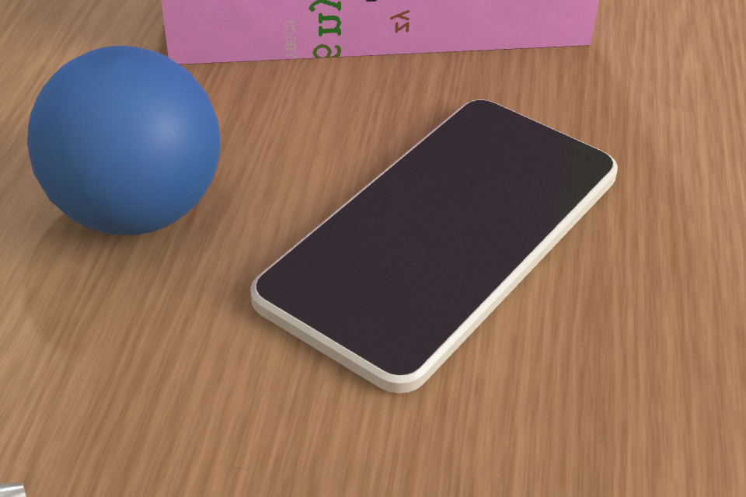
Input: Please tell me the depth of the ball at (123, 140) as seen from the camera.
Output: 364 mm
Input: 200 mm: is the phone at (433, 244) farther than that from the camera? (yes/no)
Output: Yes
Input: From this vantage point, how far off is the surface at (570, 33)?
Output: 501 mm
